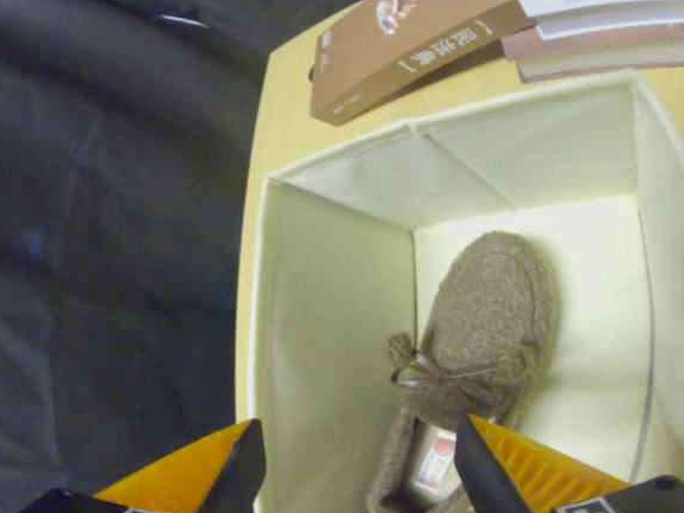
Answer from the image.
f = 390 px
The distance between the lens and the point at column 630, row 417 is 0.179 metres.
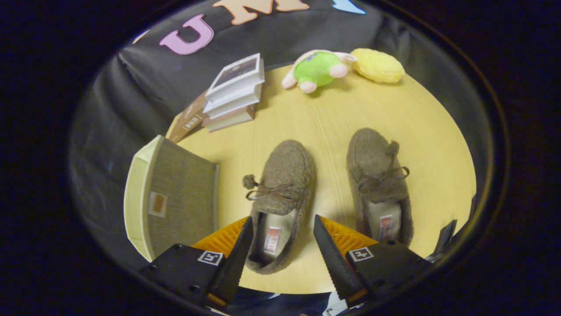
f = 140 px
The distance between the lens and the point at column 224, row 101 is 0.339 metres.
